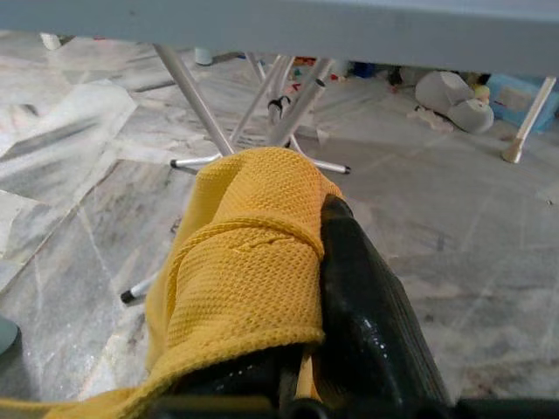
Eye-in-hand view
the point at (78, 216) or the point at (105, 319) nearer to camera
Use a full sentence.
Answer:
Of the point at (78, 216) and the point at (105, 319), the shallower in depth is the point at (105, 319).
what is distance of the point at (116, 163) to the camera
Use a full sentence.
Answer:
Looking through the camera, the point at (116, 163) is about 126.7 cm away.
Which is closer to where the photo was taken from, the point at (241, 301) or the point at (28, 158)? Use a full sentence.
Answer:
Between the point at (28, 158) and the point at (241, 301), the nearer to the camera turns out to be the point at (241, 301).
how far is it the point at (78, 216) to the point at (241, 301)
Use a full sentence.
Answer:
Between the point at (78, 216) and the point at (241, 301), the distance is 120.5 cm.
